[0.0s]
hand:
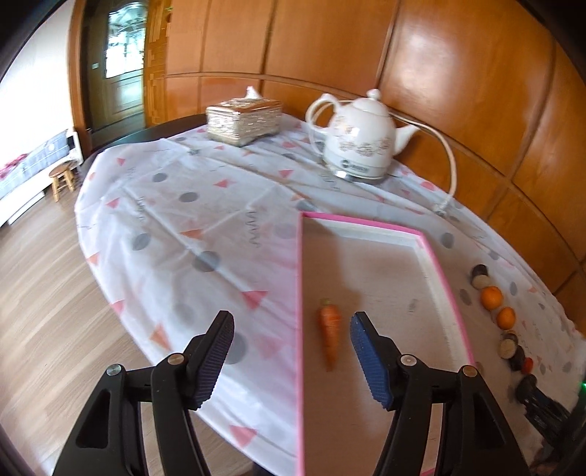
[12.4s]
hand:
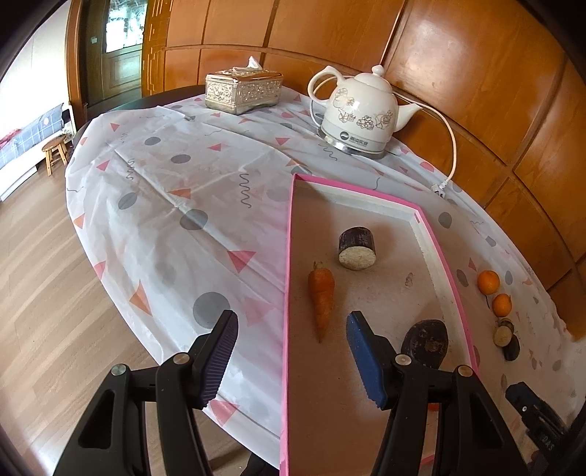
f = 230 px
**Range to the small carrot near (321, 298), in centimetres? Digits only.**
17.8

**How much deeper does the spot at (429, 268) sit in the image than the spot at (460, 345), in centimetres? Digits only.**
7.6

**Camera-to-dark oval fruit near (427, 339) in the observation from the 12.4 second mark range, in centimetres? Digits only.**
15.8

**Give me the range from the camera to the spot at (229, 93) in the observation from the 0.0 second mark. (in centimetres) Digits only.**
66.9

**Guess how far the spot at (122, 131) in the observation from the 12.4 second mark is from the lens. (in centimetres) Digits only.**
31.8

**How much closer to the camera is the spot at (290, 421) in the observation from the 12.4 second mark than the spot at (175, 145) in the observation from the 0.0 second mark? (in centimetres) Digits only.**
32.3

